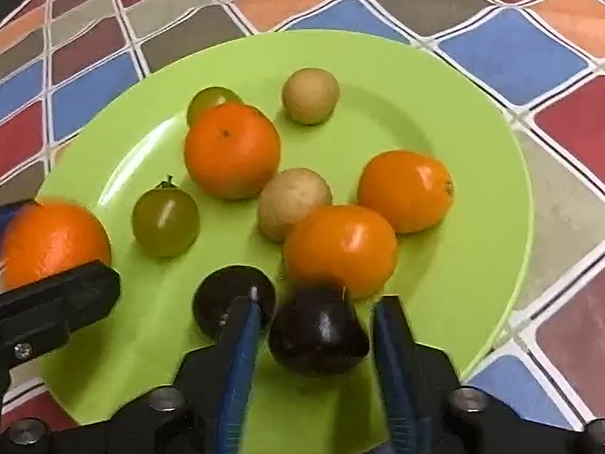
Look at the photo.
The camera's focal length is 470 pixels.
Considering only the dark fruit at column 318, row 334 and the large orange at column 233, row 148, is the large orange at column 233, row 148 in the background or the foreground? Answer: The background
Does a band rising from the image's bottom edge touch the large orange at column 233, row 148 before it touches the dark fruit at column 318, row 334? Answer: No
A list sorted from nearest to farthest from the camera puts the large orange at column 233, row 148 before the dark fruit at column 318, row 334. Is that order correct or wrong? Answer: Wrong
